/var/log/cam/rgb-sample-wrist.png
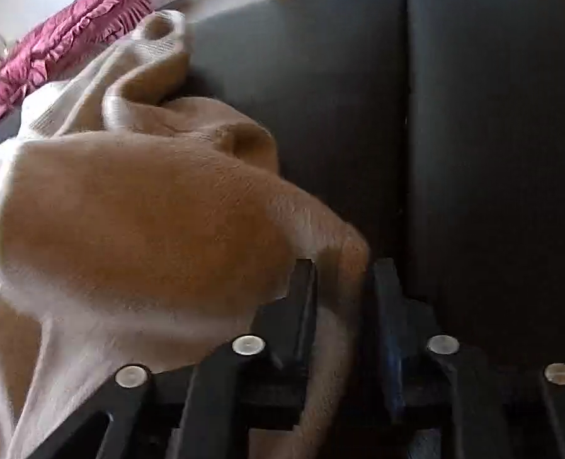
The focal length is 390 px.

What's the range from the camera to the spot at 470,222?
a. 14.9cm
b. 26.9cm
a.
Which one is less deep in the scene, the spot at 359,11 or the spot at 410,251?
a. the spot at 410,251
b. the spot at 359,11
a.
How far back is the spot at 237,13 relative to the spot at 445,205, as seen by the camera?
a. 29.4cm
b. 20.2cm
b.
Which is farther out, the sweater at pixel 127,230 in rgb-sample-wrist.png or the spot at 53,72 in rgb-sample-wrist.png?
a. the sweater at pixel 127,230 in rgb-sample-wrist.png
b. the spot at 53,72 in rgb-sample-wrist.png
b.
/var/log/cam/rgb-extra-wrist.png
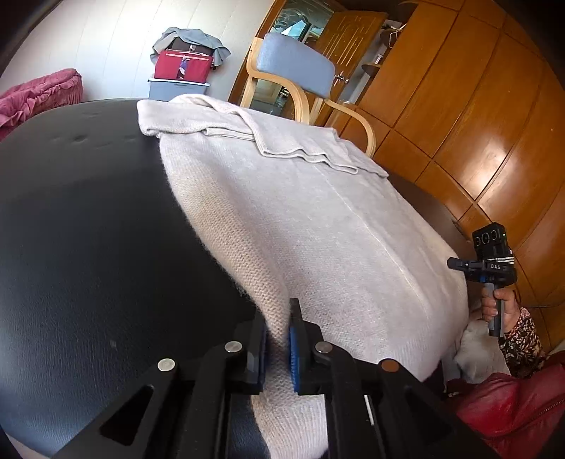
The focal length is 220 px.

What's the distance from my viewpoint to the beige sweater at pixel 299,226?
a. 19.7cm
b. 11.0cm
a.
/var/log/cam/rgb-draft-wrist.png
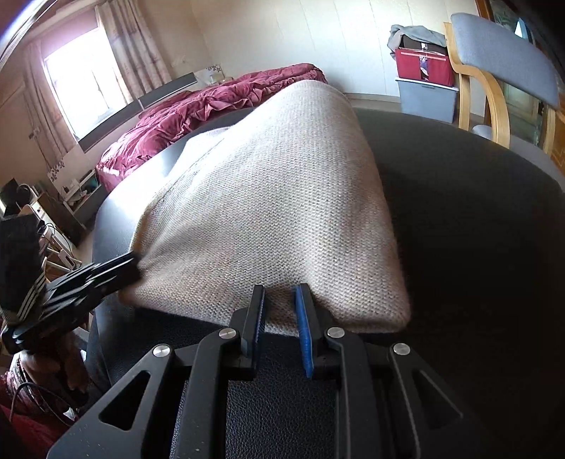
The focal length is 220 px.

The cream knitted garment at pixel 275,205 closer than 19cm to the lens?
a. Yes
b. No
a.
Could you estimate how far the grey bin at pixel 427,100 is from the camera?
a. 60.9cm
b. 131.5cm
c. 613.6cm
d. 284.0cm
b.
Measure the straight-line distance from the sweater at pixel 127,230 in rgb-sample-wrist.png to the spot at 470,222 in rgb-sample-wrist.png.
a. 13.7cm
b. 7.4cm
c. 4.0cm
a.
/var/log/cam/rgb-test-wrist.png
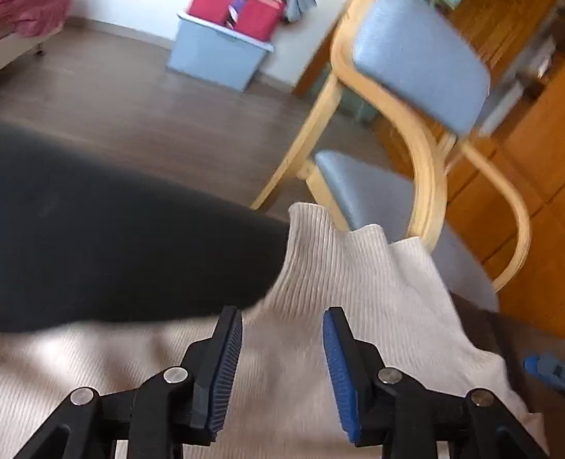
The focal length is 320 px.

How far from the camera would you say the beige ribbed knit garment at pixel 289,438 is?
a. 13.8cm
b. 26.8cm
a.
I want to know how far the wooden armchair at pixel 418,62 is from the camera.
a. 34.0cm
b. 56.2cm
b.
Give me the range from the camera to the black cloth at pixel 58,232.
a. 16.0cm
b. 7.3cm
a.
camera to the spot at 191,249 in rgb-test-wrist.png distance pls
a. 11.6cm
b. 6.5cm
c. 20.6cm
c.
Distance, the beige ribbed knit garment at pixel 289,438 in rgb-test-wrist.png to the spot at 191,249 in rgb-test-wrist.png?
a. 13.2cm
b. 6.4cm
a.
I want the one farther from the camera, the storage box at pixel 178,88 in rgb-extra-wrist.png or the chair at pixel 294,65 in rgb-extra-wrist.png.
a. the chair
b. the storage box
b.
